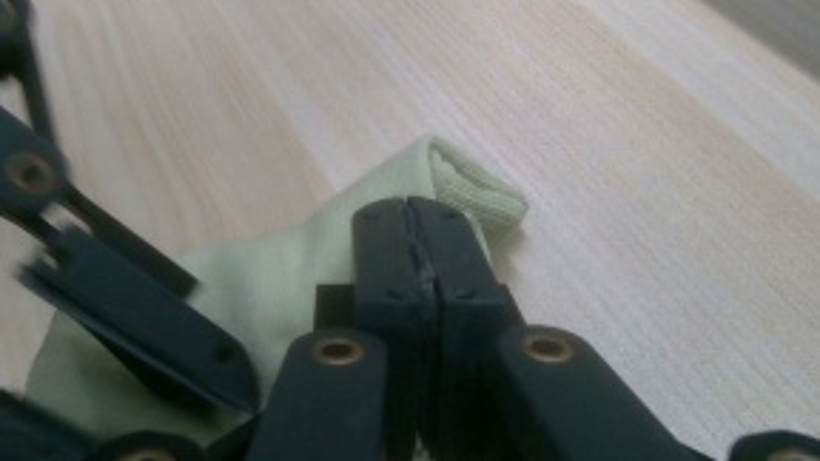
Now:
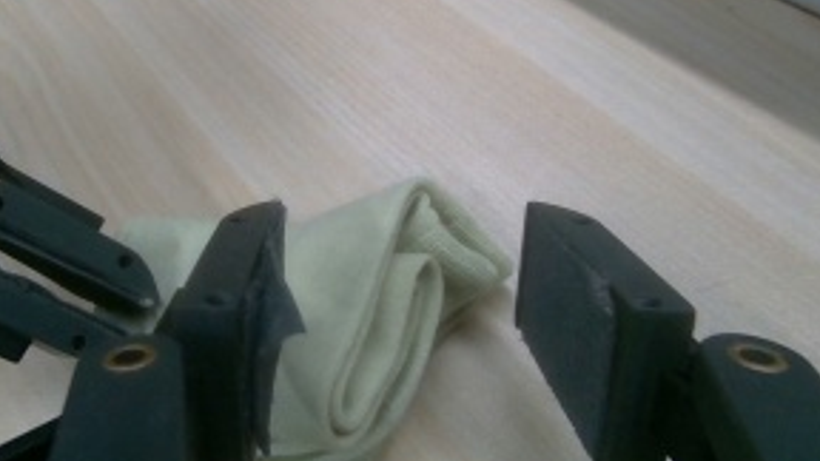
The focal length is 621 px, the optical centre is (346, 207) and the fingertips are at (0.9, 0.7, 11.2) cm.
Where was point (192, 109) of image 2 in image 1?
[271, 80]
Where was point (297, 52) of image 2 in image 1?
[398, 34]
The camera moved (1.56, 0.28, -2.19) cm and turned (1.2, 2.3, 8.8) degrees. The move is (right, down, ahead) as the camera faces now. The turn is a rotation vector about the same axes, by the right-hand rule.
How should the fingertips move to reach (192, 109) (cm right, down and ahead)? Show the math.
In image 1: (271, 80)
Lens distortion: small
Corrected for the turn = (271, 80) rotated by (-1.2, -2.3, -8.8) degrees = (228, 108)
Shift in x = 228 - 192 = 36 px
Pixels from centre = 228 - 346 = -118 px
Depth = (focal length * move right - pixels from centre * move ahead) / shift = (621 * 1.56 - (-118) * (-2.19)) / 36 = (968.76 - 258.42) / 36 = 710.34 / 36 = 19.7 cm
Right of the camera = (x - centre x) * depth / focal length = (192 - 346) * 19.7 / 621 = -4.9 cm
Down from the camera = (y - centre y) * depth / focal length = (109 - 207) * 19.7 / 621 = -3.1 cm
Offset = (right, down, depth) - fingertips = (-4.9, -3.1, 19.7) - (0.9, 0.7, 11.2) = (-5.8, -3.8, 8.5) cm
If I closed now, would that point be between the fingertips? no
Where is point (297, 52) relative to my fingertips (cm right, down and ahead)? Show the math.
In image 1: (398, 34)
Lens distortion: small
Corrected for the turn = (398, 34) rotated by (-1.2, -2.3, -8.8) degrees = (347, 44)
Shift in x = 347 - 297 = 50 px
Pixels from centre = 347 - 346 = 1 px
Depth = (focal length * move right - pixels from centre * move ahead) / shift = (621 * 1.56 - 1 * (-2.19)) / 50 = (968.76 - (-2.19)) / 50 = 970.95 / 50 = 19.4 cm
Right of the camera = (x - centre x) * depth / focal length = (297 - 346) * 19.4 / 621 = -1.5 cm
Down from the camera = (y - centre y) * depth / focal length = (52 - 207) * 19.4 / 621 = -4.8 cm
Offset = (right, down, depth) - fingertips = (-1.5, -4.8, 19.4) - (0.9, 0.7, 11.2) = (-2.4, -5.5, 8.2) cm
If I closed now, would that point be between the fingertips? no
